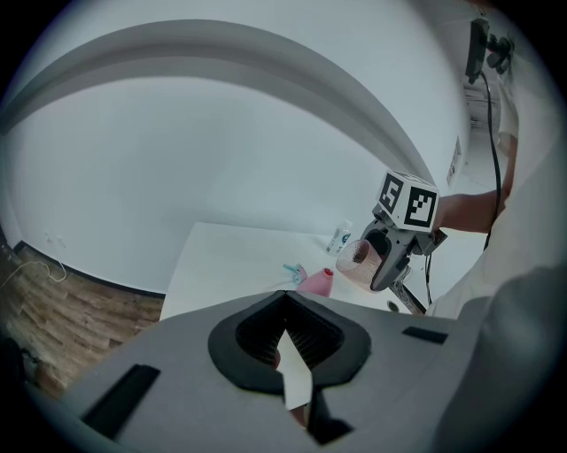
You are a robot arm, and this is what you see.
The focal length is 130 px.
how far the point at 271,135 from the point at 213,185
Measure in centimetres.
31.0 cm.
Please report the distance between the lens and the point at 200,149. Measure in centimetres.
42.1 cm.
Estimate depth: the point at 232,144. Measure in centimetres.
45.0 cm.
Between the point at 202,278 and the point at 291,134, what's closest to the camera?
The point at 202,278.
Is the point at 324,201 more in the foreground than the point at 271,135? True or false?
False.
Estimate how far from the lens the point at 213,185 is. Measure in centimetres.
50.3 cm.
